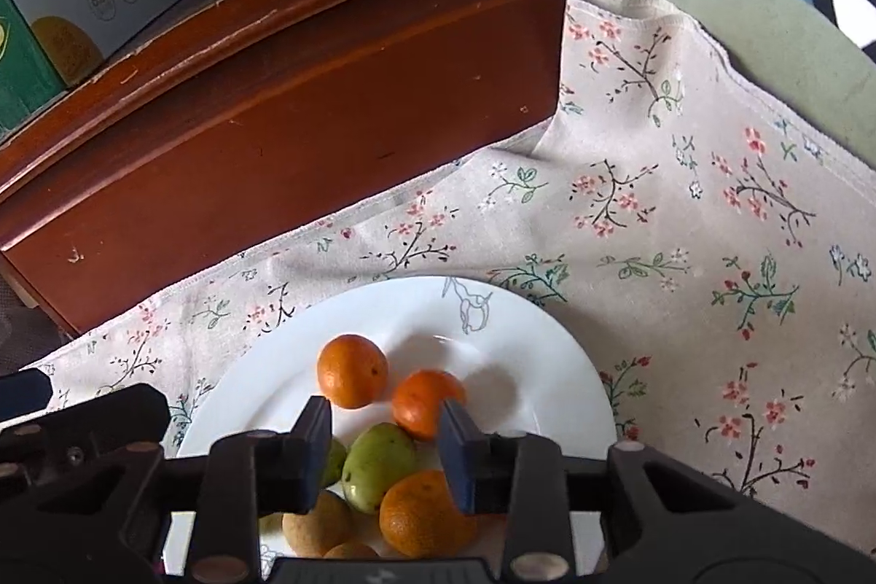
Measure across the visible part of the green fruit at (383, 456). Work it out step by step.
True size ≈ 3.4 cm
Endpoints: (345, 497), (405, 433)
Size in pixels = √((405 - 345)² + (497 - 433)²) = 88 px
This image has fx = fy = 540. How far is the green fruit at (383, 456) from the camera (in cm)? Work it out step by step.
Depth = focal length · true size / size in pixels = 540 · 3.4 / 88 = 20.9 cm
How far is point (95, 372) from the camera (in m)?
0.362
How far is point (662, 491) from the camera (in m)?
0.074
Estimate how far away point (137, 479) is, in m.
0.076
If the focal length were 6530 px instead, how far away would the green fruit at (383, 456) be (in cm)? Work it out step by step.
Depth = focal length · true size / size in pixels = 6530 · 3.4 / 88 = 252.3 cm
